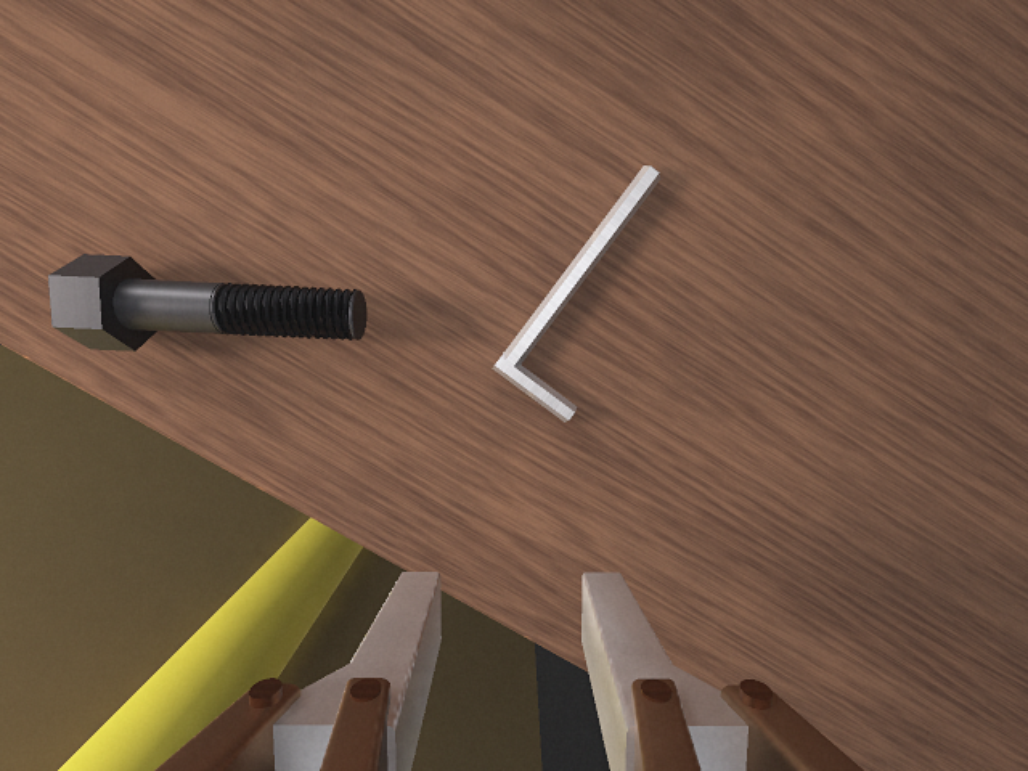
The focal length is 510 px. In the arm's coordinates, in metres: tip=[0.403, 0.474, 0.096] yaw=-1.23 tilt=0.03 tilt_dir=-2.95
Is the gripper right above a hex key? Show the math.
Hex key: pixel (564, 294)
Going straight down, the gripper lands at: (512, 513)
Error right in the picture ≈ 0.017 m
Error up in the picture ≈ 0.075 m
Picture right, in the arm's axes = (cos(yaw), sin(yaw)) = (cos(-1.23), sin(-1.23)) = (0.334, -0.942)
Picture up, in the arm's axes = (-sin(yaw), cos(yaw)) = (0.942, 0.334)
Move = error right × picture right + error up × picture up = 0.017 × (0.334, -0.942) + 0.075 × (0.942, 0.334) = (0.076, 0.009) m
Goal = tip + move = (0.403, 0.474) + (0.076, 0.009) = (0.479, 0.483) m
Distance to move = √(0.076² + 0.009²) = 0.077 m
Lined up (within 0.02 m)? 0.077 ≥ 0.02, so no
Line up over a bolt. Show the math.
Bolt: pixel (134, 305)
Going straight down, the gripper lands at: (512, 513)
Error right in the picture ≈ -0.110 m
Error up in the picture ≈ 0.071 m
Picture right, in the arm's axes = (cos(yaw), sin(yaw)) = (cos(-1.23), sin(-1.23)) = (0.334, -0.942)
Picture up, in the arm's axes = (-sin(yaw), cos(yaw)) = (0.942, 0.334)
Move = error right × picture right + error up × picture up = -0.110 × (0.334, -0.942) + 0.071 × (0.942, 0.334) = (0.030, 0.127) m
Goal = tip + move = (0.403, 0.474) + (0.030, 0.127) = (0.433, 0.601) m
Distance to move = √(0.030² + 0.127²) = 0.130 m
Lined up already (within 0.02 m)? 0.130 ≥ 0.02, so no
